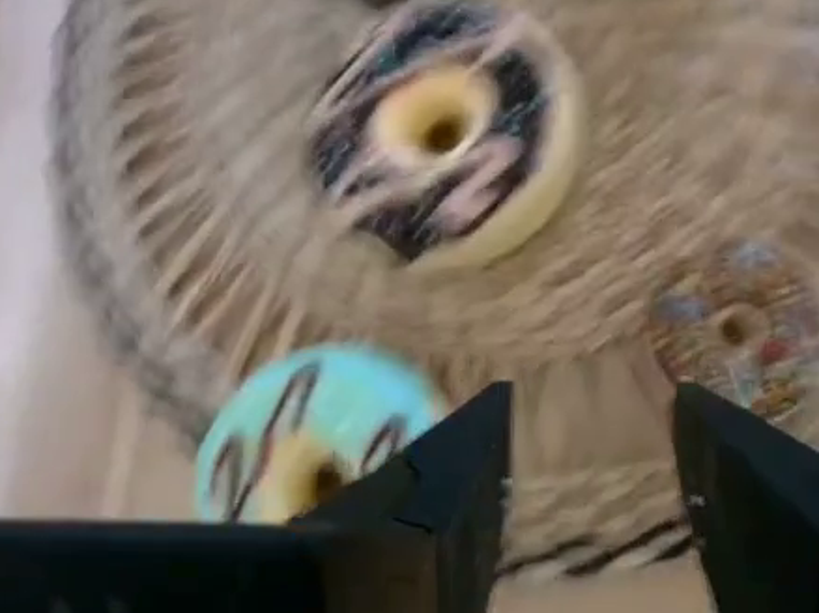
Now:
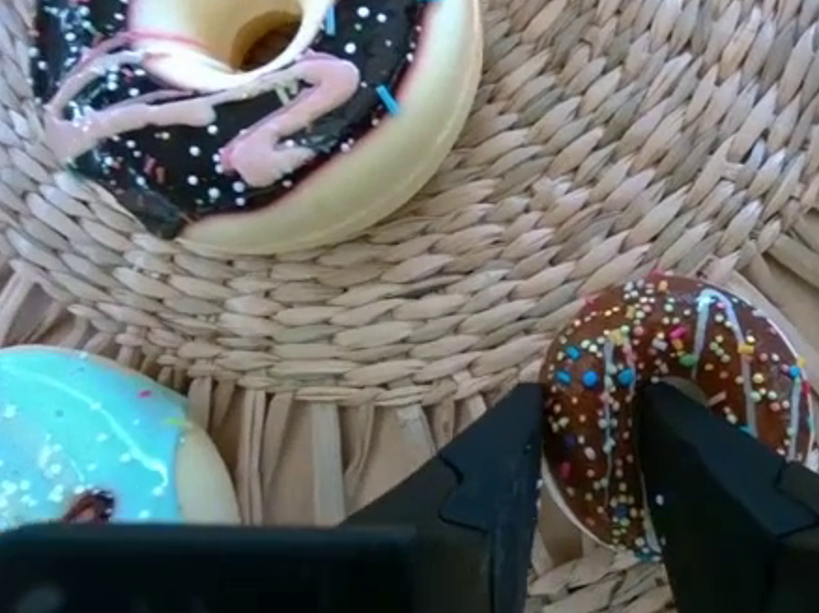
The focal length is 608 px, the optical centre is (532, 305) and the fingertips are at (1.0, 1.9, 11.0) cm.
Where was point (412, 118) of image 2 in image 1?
[543, 173]
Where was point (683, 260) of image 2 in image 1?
[735, 236]
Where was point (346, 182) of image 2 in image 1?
[506, 220]
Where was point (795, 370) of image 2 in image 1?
out of view
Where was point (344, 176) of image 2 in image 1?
[505, 217]
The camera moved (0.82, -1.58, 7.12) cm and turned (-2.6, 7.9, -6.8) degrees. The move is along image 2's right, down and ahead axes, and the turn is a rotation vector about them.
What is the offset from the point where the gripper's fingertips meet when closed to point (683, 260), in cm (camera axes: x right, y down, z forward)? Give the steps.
In image 1: (735, 236)
Lens distortion: small
Without the rotation = (735, 236) rotated by (2.6, -7.9, 6.8) degrees = (654, 230)
Parallax in y = 230 - 260 = -30 px
Pixels from centre = 230 - 305 = -75 px
Depth = (focal length × move down - pixels from centre × move ahead) / parallax = (608 × (-1.58) - (-75) × 7.12) / (-30) = (-960.64 - (-534)) / (-30) = -426.64 / (-30) = 14.2 cm
Right of the camera = (x - centre x) × depth / focal length = (683 - 532) × 14.2 / 608 = 3.5 cm
Down from the camera = (y - centre y) × depth / focal length = (260 - 305) × 14.2 / 608 = -1.1 cm
Offset = (right, down, depth) - fingertips = (3.5, -1.1, 14.2) - (1.0, 1.9, 11.0) = (2.5, -3.0, 3.2) cm
Would closing now pinch that exact spot? no
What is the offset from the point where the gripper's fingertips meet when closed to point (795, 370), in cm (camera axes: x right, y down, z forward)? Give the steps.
In image 1: out of view, so can't triangulate
Estimated depth ≈ 10.1 cm
Right of the camera = (x - centre x) × depth / focal length = (795 - 532) × 10.1 / 608 = 4.4 cm
Down from the camera = (y - centre y) × depth / focal length = (370 - 305) × 10.1 / 608 = 1.1 cm
Offset = (right, down, depth) - fingertips = (4.4, 1.1, 10.1) - (1.0, 1.9, 11.0) = (3.4, -0.8, -0.9) cm
Would closing now pinch that exact spot? maybe
